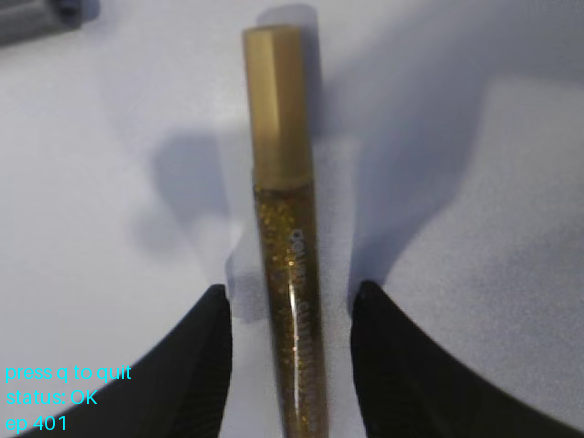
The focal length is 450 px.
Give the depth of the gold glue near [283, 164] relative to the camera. The gold glue near [283, 164] sits 3.7 inches from the camera.
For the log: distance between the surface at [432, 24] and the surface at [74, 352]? The surface at [432, 24] and the surface at [74, 352] are 5.6 inches apart.
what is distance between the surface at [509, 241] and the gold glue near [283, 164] Measured point to point, the surface at [509, 241] and the gold glue near [283, 164] are 2.3 inches apart.
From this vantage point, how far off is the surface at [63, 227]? The depth of the surface at [63, 227] is 4.9 inches.
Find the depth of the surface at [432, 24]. Along the camera's viewing axis, the surface at [432, 24] is 3.5 inches out.
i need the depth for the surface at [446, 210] From where the picture was taken, the surface at [446, 210] is about 4.2 inches away.
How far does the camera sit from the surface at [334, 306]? Relative to the camera, the surface at [334, 306] sits at a depth of 4.9 inches.
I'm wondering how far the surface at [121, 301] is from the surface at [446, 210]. The estimated distance from the surface at [121, 301] to the surface at [446, 210] is 3.7 inches.
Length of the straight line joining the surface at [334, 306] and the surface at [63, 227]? The distance of the surface at [334, 306] from the surface at [63, 227] is about 3.1 inches.
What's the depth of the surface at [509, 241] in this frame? The surface at [509, 241] lies at roughly 4.2 inches from the camera.
